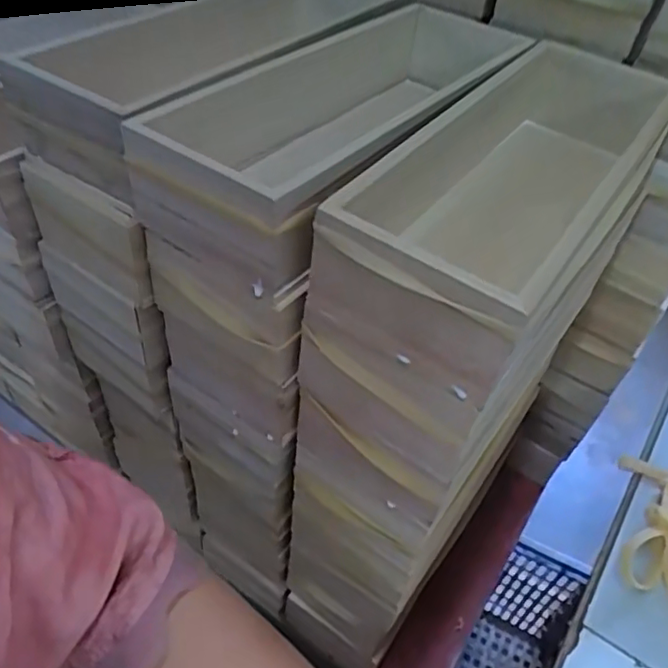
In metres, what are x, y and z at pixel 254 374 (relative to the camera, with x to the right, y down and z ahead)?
(-0.046, 0.024, 0.349)

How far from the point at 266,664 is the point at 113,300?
0.237 meters

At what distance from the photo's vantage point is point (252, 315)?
31.6 cm

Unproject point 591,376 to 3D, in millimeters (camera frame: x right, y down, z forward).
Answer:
(257, 42, 600)

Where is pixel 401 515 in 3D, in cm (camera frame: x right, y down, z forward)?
(4.1, 11.0, 36.3)

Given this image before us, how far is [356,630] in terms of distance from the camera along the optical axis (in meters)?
0.525

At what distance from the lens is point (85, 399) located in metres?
0.553

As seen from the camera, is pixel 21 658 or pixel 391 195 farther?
pixel 391 195

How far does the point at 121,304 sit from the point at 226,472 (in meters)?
0.167

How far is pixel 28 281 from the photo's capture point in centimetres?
44.2

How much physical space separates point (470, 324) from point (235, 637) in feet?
0.629

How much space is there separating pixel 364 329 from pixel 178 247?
11.5 centimetres

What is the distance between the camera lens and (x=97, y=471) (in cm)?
29.8

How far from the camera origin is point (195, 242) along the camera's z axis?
1.012ft

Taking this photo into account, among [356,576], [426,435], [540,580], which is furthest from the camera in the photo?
[540,580]

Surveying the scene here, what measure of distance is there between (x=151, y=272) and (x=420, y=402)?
0.179 m

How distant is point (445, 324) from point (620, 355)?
0.400m

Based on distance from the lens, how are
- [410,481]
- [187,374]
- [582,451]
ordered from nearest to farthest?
[410,481], [187,374], [582,451]

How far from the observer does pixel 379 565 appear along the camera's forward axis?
16.59 inches

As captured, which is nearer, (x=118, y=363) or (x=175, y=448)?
(x=118, y=363)

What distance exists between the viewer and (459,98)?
345 mm

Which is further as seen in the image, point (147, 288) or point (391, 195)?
point (147, 288)

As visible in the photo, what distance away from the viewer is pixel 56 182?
36.3 centimetres
